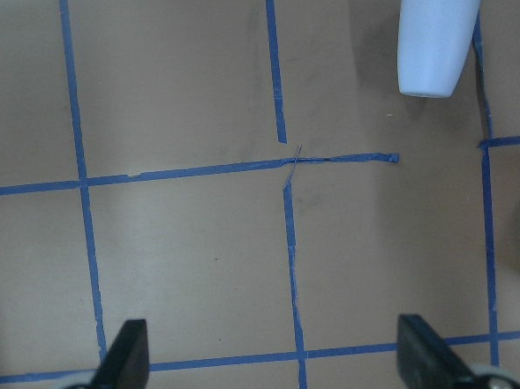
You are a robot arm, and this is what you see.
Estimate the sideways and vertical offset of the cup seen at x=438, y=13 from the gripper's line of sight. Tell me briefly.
190 mm to the right and 195 mm up, then it's aligned.
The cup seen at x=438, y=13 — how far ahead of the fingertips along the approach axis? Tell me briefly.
281 mm ahead.
